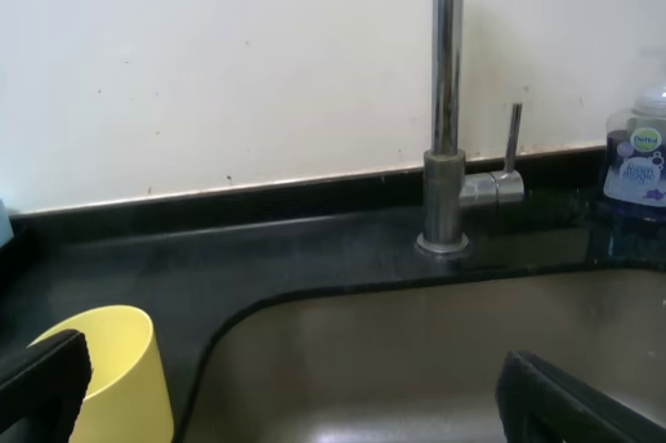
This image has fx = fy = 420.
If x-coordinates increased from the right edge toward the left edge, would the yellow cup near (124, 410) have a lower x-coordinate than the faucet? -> no
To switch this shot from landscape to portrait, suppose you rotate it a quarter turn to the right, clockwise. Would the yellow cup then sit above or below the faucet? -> above
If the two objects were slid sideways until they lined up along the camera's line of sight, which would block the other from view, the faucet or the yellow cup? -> the yellow cup
